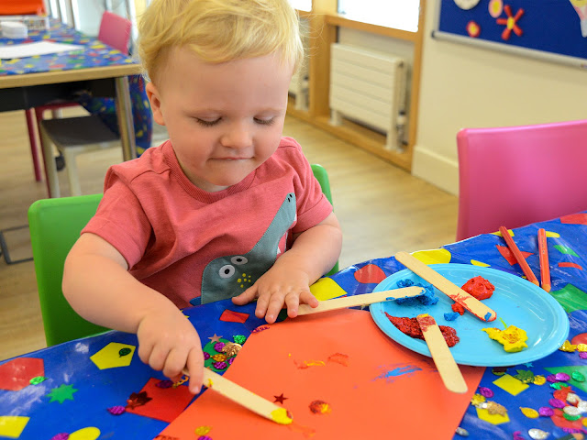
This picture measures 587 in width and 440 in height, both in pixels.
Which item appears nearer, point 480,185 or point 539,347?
point 539,347

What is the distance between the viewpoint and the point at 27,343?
1.70m

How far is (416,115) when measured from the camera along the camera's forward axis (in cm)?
296

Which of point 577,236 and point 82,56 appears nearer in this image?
point 577,236

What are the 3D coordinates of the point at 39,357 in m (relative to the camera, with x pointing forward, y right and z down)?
(0.59, -0.26, 0.14)

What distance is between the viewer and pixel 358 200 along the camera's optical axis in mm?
2725

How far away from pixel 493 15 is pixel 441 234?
37.2 inches

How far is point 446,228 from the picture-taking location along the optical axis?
2.42m

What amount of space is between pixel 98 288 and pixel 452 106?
240cm

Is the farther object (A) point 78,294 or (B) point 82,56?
(B) point 82,56

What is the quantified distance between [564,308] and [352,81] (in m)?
2.86

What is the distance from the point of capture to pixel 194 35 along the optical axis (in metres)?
0.62

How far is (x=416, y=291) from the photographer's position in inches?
26.7

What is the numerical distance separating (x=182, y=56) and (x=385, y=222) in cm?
195

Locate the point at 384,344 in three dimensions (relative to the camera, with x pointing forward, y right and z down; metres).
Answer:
(0.61, 0.10, 0.13)

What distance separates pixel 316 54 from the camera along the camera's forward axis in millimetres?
3668

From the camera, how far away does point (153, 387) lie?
549 mm

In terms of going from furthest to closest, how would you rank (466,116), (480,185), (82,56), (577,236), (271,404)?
(466,116)
(82,56)
(480,185)
(577,236)
(271,404)

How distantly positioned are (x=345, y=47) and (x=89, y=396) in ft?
10.4

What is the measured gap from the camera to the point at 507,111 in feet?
8.04

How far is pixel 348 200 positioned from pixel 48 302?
2012 mm

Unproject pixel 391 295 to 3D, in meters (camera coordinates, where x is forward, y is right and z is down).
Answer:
(0.67, 0.12, 0.09)

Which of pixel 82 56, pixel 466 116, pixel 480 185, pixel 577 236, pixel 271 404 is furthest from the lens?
pixel 466 116
